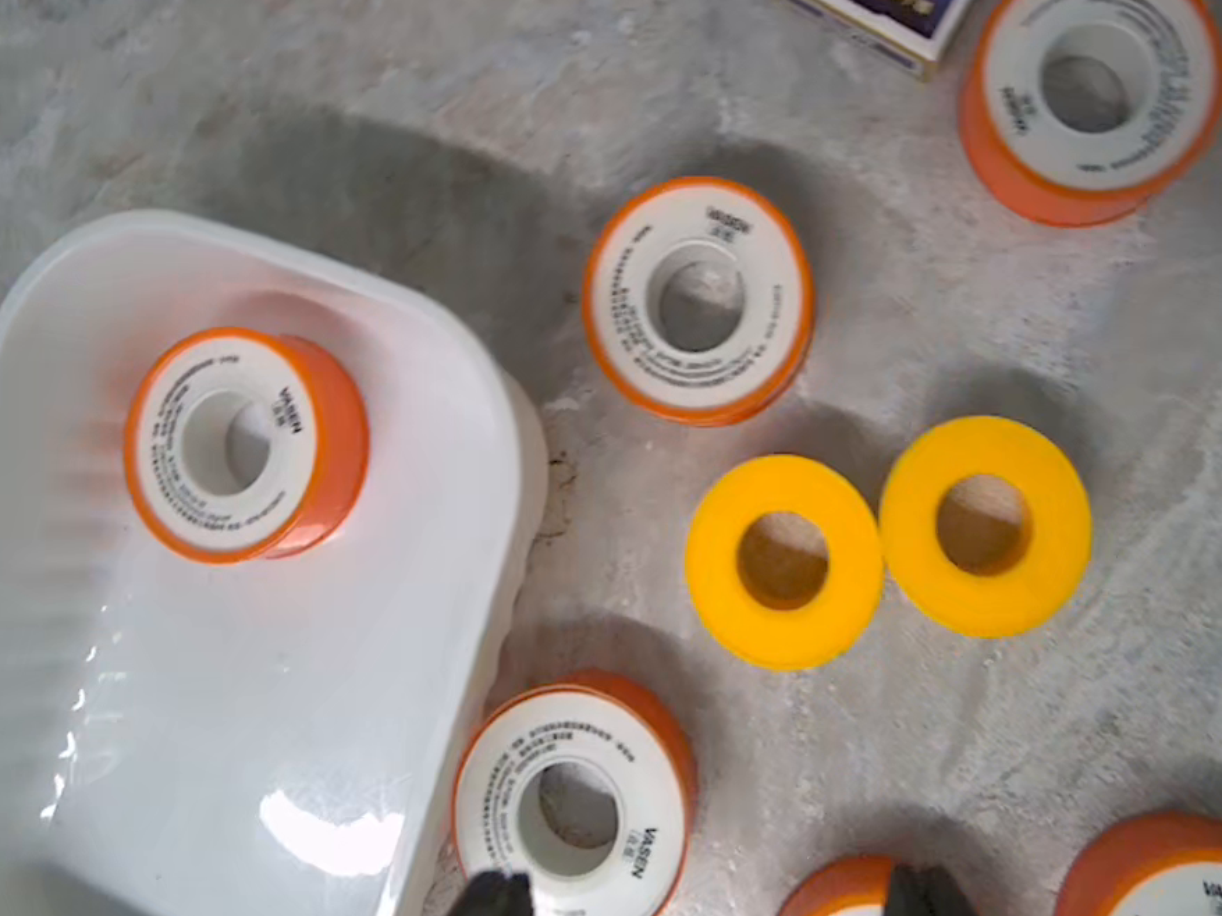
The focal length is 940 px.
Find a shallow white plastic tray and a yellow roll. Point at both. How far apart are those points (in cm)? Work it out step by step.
Shallow white plastic tray: pixel (153, 756), depth ~ 31.2 cm
Yellow roll: pixel (988, 606), depth ~ 26.7 cm
Gap in the image plane ~ 26.9 cm
Depth gap = 31.2 - 26.7 = 4.5 cm
Distance = sqrt(gap in the image plane**2 + depth gap**2) = sqrt(26.9**2 + 4.5**2) = 27.3 cm
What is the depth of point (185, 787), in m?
0.31
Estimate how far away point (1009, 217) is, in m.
0.30
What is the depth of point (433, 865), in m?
0.27
